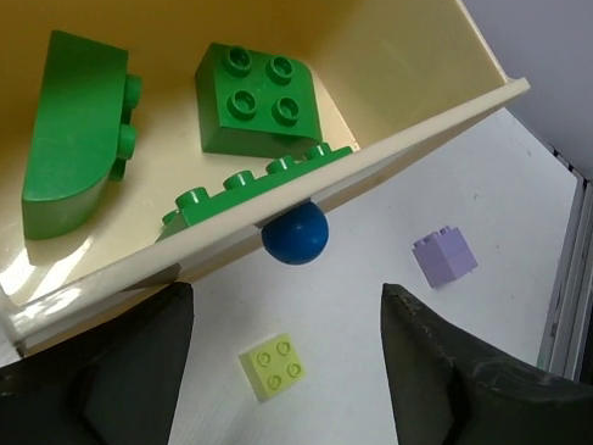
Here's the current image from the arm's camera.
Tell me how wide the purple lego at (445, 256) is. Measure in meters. 0.042 m
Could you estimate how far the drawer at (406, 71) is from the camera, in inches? 6.5 in
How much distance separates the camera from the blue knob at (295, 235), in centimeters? 12.7 cm
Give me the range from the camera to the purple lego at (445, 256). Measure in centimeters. 40.0 cm
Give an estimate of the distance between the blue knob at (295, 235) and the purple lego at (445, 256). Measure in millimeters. 300 mm
